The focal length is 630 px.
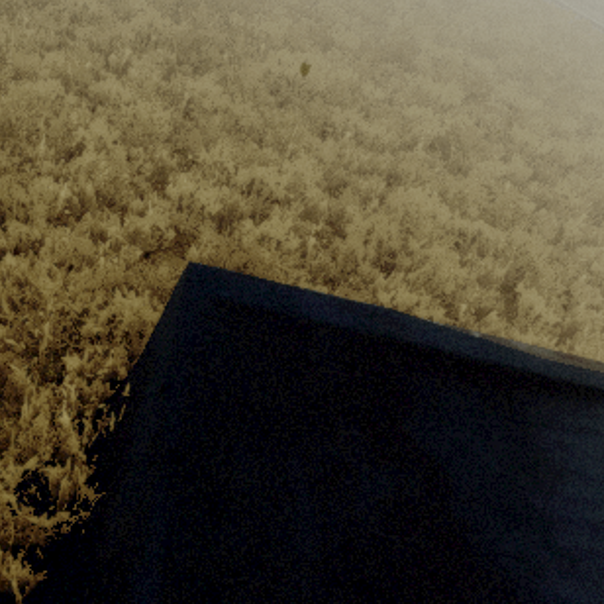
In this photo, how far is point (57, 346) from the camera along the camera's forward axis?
14.8 feet

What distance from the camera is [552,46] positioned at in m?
16.3

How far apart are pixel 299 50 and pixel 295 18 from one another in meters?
1.96

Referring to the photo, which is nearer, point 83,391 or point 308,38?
point 83,391

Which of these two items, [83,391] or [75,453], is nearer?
[75,453]

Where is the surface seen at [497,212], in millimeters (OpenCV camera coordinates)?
(2359, -1147, 7959)

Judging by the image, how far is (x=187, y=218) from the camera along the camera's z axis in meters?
6.44

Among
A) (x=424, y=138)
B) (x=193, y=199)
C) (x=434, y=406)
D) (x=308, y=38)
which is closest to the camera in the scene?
(x=434, y=406)

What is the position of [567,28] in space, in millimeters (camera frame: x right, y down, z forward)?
(8081, -8508, 19464)

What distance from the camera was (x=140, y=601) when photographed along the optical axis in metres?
2.16

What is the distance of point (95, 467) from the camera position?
3.67m

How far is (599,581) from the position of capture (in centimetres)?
328

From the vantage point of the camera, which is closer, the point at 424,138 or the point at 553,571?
the point at 553,571

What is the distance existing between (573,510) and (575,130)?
10.6 m

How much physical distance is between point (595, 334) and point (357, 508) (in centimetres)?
442

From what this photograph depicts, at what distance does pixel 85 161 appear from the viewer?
19.5 feet

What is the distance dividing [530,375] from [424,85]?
824 cm

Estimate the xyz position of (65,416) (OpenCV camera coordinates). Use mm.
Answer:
(-1459, 686, 3801)

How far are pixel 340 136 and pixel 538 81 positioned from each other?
21.6 ft

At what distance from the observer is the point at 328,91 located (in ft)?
31.2

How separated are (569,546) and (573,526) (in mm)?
119

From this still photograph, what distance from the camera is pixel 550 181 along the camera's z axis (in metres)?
10.1

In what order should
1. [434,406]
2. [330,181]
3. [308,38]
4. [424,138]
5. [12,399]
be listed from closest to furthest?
1. [434,406]
2. [12,399]
3. [330,181]
4. [424,138]
5. [308,38]
